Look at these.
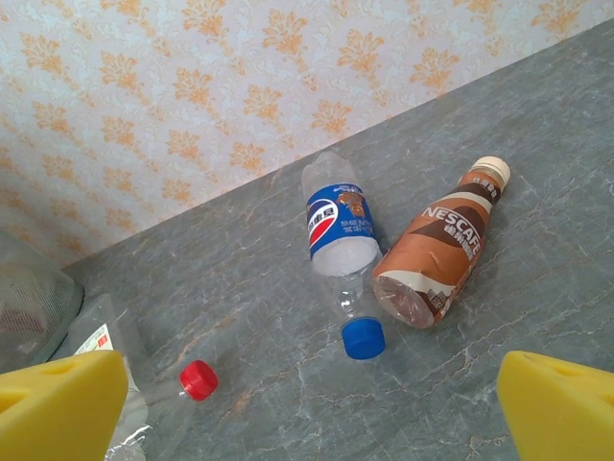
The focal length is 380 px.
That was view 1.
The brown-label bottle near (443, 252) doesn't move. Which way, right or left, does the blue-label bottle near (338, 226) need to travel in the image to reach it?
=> Right
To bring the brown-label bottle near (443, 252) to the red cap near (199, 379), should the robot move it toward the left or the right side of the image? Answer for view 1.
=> Left
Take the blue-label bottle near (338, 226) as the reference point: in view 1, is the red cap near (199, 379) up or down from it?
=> Down
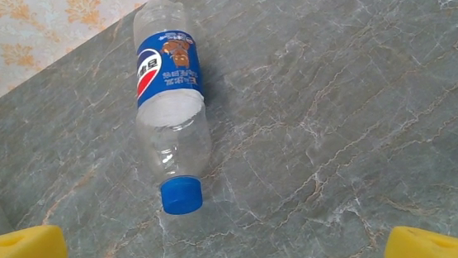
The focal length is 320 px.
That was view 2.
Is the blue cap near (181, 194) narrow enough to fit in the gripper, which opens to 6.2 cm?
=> Yes
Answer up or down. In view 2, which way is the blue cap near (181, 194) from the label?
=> Down
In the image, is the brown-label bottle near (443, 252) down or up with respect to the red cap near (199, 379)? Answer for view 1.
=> Up
